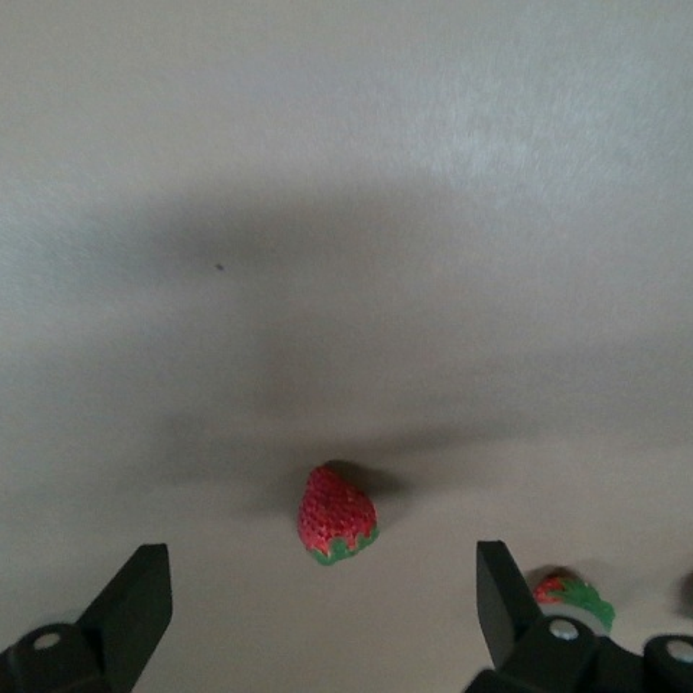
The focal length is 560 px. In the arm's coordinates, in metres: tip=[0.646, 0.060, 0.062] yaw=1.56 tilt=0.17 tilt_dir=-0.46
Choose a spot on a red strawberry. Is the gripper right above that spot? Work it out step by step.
Red strawberry: pixel (337, 519)
Where the gripper would land: (345, 450)
Offset right in the picture ~ -0.002 m
Offset up in the picture ~ -0.019 m
Picture right, in the arm's axes = (cos(yaw), sin(yaw)) = (cos(1.56), sin(1.56)) = (0.011, 1.000)
Picture up, in the arm's axes = (-sin(yaw), cos(yaw)) = (-1.000, 0.011)
Move = offset right * picture right + offset up * picture up = -0.002 * (0.011, 1.000) + (-0.019) * (-1.000, 0.011) = (0.019, -0.002) m
Goal = tip + move = (0.646, 0.060) + (0.019, -0.002) = (0.665, 0.058) m
Length of the move = sqrt(0.019**2 + (-0.002)**2) = 0.019 m
Lined up (within 0.02 m)? 0.019 < 0.02, so yes
